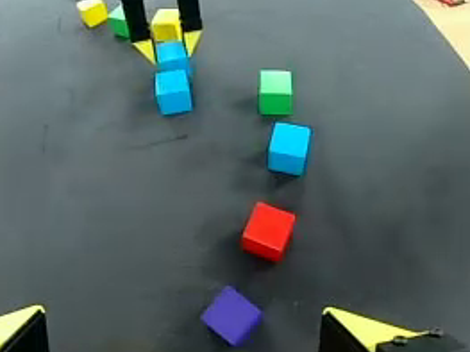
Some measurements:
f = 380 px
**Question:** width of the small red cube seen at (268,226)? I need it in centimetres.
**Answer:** 3.2 centimetres

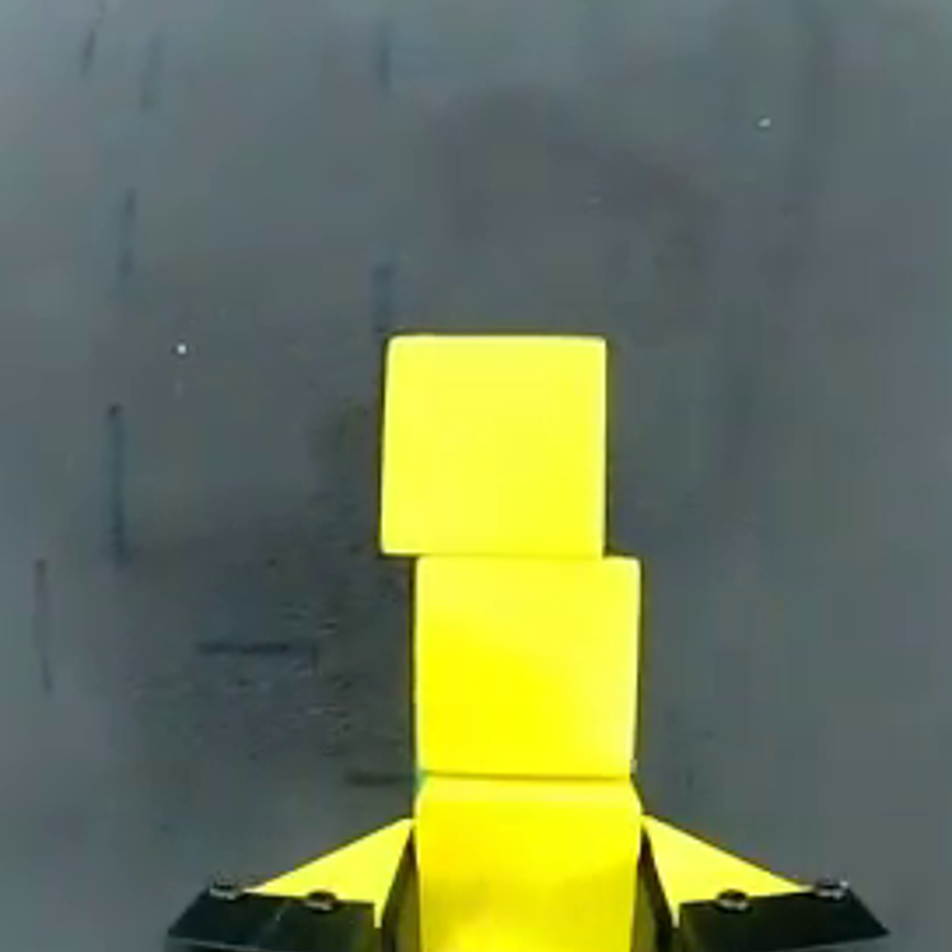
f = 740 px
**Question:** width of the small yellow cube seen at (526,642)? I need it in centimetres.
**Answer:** 2.8 centimetres

